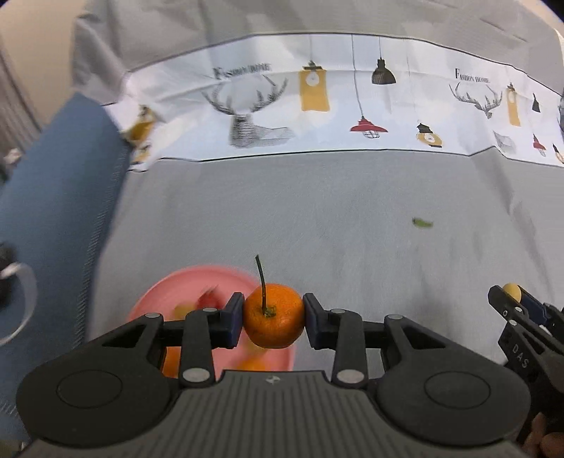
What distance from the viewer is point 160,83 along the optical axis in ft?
1.500

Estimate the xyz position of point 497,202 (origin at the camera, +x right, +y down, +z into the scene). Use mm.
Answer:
(420, -64, 361)

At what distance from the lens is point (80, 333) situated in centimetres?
25.5

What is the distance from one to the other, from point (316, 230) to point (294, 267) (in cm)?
6.4

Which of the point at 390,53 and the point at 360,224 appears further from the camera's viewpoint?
the point at 390,53

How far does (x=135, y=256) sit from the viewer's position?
341mm

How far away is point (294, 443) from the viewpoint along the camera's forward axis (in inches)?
1.53

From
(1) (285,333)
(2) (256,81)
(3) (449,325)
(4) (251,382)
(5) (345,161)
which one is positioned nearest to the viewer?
(4) (251,382)

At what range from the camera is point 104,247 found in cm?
33.9

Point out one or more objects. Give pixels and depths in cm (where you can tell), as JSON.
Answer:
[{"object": "orange mandarin", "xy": [279, 328], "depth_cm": 12.0}, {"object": "grey cloth", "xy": [335, 218], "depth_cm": 37.3}, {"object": "yellow fruit", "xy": [512, 291]}, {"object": "blue cushion", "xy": [53, 183], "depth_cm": 27.0}, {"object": "small green leaf", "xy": [422, 223], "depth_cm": 35.5}, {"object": "white printed band", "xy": [317, 106]}]

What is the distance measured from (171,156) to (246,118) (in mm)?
171

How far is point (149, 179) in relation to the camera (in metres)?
0.425

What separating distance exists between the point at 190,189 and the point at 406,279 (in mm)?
357

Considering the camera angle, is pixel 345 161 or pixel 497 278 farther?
pixel 345 161

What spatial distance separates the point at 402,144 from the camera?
1.482ft

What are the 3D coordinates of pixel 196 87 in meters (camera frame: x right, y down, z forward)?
(-0.174, -0.326, 0.493)

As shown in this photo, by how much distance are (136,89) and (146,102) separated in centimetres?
4.4

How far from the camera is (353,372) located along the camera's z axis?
0.200 ft
